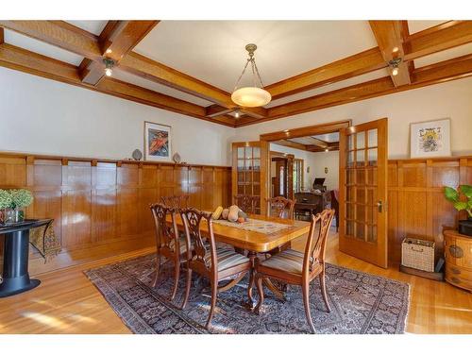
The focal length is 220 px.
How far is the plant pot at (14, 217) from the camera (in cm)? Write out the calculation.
Edges: (2, 215), (24, 215)
Actual size ≈ 23.6 cm
Size in pixels = 24 − 2 = 22 px
Depth = focal length × actual size / size in pixels = 220 × 23.6 / 22 = 236.0 cm
